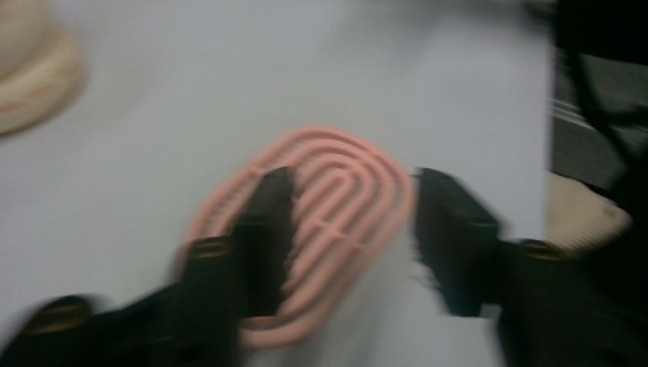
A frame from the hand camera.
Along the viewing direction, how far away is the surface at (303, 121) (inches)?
8.8 in

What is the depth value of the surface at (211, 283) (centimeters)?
6.2 cm

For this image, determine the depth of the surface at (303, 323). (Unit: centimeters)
14.7 cm

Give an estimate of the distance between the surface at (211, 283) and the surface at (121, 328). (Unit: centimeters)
1.9 cm

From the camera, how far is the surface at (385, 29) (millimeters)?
289 mm

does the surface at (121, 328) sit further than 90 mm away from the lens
no

